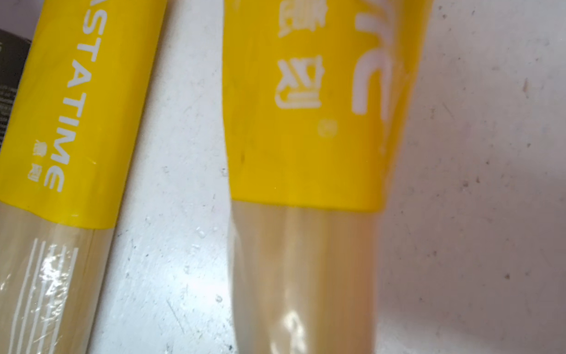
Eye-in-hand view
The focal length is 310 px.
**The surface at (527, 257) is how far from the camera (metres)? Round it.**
0.15 m

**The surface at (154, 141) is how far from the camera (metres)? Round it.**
0.19 m

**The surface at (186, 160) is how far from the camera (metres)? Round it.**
0.18 m

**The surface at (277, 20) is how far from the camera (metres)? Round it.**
0.08 m

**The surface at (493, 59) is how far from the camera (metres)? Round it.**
0.15 m

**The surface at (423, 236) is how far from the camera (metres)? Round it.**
0.16 m

